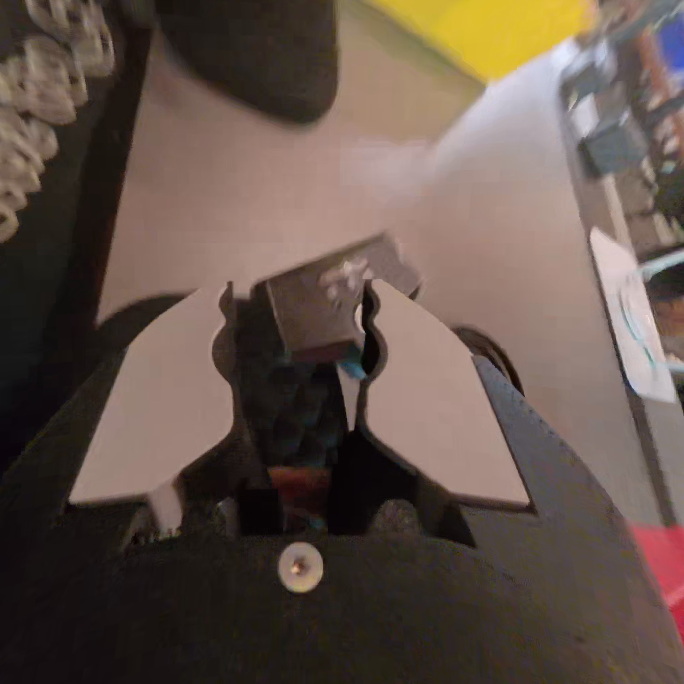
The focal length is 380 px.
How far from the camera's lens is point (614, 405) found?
46.6 cm

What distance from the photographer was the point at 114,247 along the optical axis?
156mm

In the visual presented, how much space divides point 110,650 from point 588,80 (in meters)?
0.847

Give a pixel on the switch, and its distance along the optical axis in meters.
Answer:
(317,305), 0.167 meters

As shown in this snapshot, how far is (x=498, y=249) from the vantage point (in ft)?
1.255

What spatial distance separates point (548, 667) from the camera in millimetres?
48

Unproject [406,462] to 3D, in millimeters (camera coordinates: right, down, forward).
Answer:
(11, 21, 72)

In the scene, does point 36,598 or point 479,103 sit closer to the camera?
point 36,598

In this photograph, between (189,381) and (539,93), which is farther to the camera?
(539,93)

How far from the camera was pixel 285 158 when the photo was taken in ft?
0.756

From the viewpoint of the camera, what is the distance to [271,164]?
0.729ft

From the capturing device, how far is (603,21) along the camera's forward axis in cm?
203.4

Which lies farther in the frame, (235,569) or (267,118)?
(267,118)

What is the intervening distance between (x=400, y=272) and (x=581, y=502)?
137 mm

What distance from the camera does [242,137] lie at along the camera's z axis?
0.211 m

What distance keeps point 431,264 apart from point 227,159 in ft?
0.580

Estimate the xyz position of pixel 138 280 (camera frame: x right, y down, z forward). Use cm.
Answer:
(-9.3, -2.9, 16.0)

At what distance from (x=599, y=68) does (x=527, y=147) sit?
270mm
